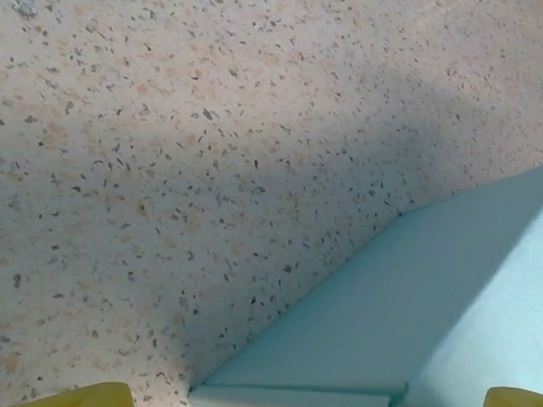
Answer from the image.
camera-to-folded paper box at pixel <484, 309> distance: 11.3 cm.
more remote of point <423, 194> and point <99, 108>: Point <423, 194>.
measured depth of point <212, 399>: 15.5 cm.
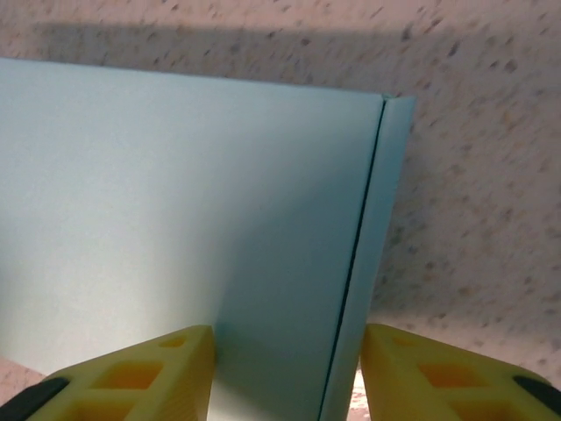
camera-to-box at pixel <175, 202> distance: 9.6 cm.
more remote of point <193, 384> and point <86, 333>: Point <86, 333>.
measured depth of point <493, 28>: 10.7 cm.
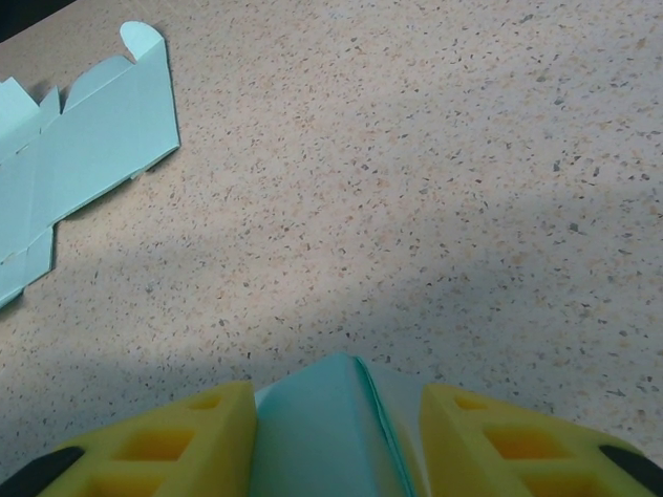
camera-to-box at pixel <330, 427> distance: 9.4 cm.
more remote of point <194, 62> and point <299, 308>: Point <194, 62>.
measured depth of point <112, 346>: 27.5 cm.
